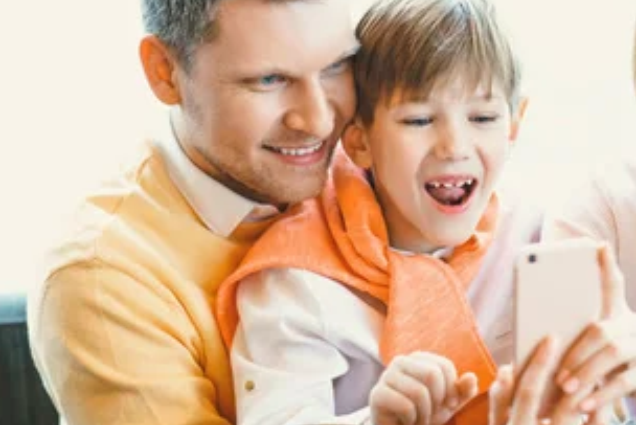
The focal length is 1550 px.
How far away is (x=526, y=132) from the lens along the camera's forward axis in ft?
9.19

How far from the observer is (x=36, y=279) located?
182cm

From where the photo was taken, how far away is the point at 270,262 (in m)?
1.75

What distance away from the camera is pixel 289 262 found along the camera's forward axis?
5.73 feet

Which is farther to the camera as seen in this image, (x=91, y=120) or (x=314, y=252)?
(x=91, y=120)

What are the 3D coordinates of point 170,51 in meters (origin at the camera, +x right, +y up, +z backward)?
(-0.18, 0.19, -1.86)

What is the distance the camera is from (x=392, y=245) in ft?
6.08

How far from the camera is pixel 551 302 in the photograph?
1297mm

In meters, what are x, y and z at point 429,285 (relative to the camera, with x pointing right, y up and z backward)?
(0.13, -0.08, -1.77)

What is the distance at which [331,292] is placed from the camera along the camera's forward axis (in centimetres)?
175

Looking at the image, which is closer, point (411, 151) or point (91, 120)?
point (411, 151)

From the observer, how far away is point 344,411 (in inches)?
70.5

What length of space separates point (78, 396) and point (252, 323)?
0.21 metres

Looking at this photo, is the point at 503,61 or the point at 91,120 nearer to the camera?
the point at 503,61

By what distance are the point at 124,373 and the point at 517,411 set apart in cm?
54

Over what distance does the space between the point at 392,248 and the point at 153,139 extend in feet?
1.07

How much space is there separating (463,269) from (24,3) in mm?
1044

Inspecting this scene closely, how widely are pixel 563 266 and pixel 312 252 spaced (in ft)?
1.73

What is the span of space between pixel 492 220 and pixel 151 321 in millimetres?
440

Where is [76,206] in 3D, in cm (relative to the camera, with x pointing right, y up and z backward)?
(-28, 1, -184)

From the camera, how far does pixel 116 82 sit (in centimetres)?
264
